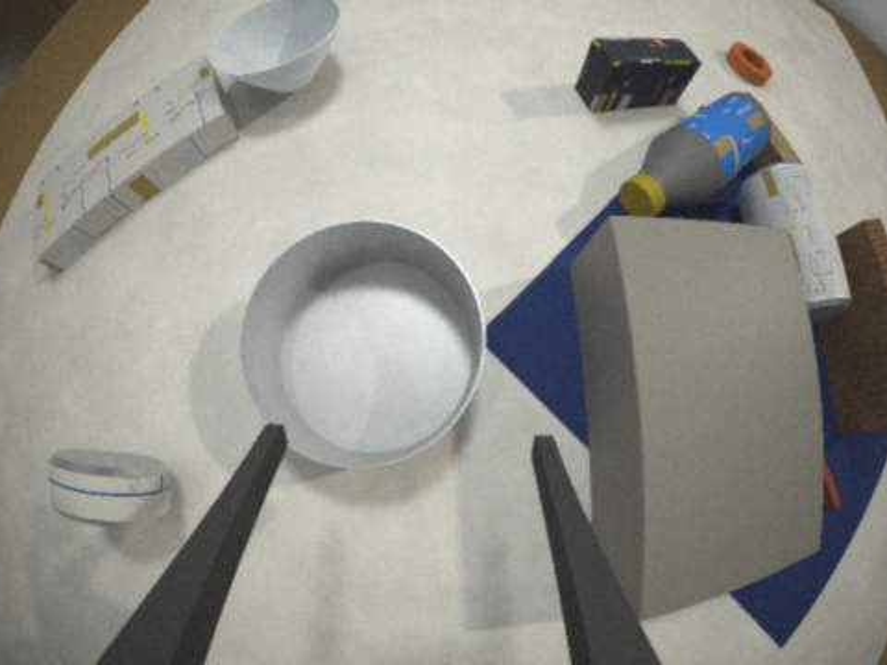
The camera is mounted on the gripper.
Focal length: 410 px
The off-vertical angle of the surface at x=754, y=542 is 90 deg.
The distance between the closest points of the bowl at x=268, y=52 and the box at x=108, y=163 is 17mm.
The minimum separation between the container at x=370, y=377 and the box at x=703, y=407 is 66mm.
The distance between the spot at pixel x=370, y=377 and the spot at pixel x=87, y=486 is 182mm.
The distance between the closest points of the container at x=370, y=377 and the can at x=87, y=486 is 89mm.
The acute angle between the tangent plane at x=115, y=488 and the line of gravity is 39 deg.
